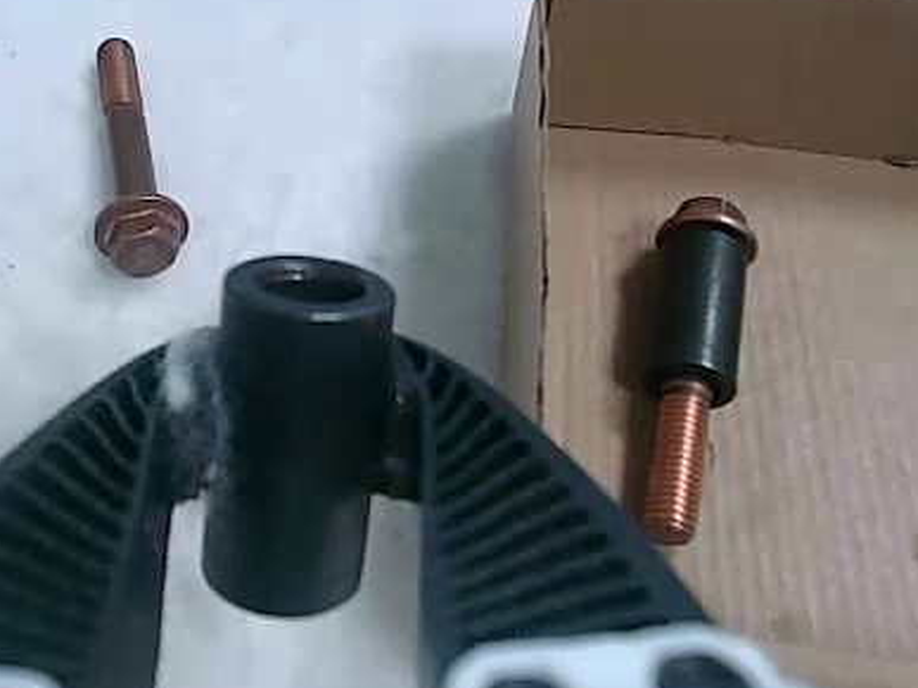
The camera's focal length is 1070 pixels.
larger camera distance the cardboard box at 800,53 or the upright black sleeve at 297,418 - The cardboard box.
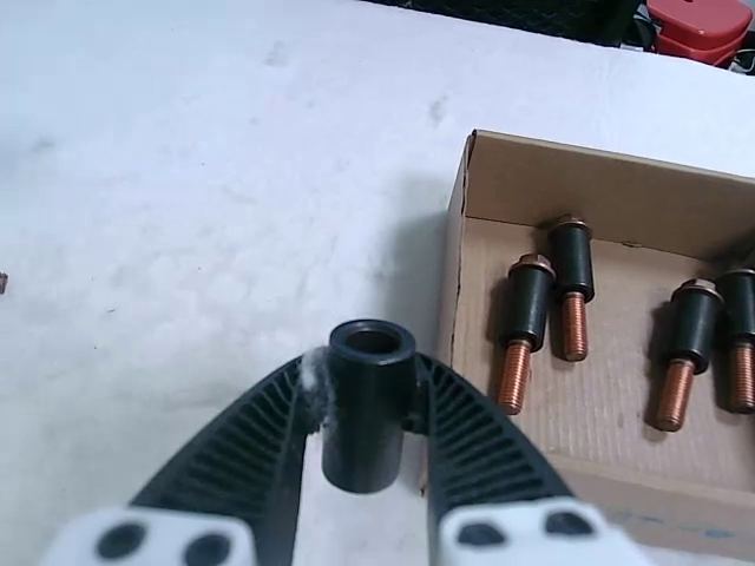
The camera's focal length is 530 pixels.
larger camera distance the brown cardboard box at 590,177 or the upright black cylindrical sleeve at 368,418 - The brown cardboard box.
